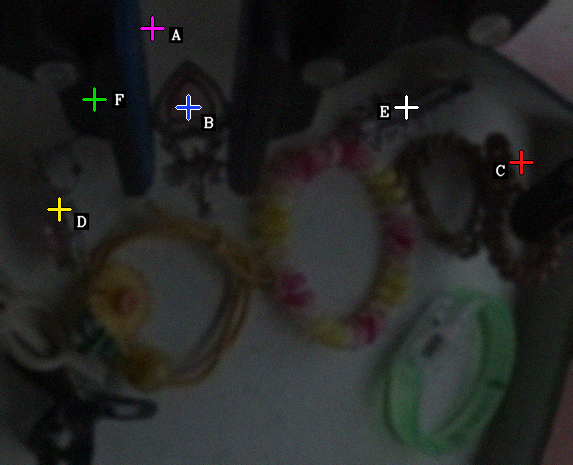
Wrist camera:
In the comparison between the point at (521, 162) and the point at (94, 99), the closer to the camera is the point at (94, 99).
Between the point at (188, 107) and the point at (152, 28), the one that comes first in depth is the point at (188, 107).
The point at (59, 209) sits 13.1 cm from the camera.
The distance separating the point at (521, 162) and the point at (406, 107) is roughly 9.5 cm.
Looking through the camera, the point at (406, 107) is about 19.4 cm away.
